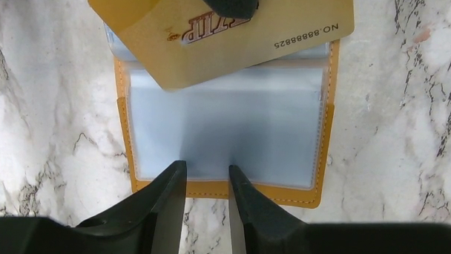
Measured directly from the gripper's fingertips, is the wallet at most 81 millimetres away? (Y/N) Y.
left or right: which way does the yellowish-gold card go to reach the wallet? Right.
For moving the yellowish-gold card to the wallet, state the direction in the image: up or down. Down.
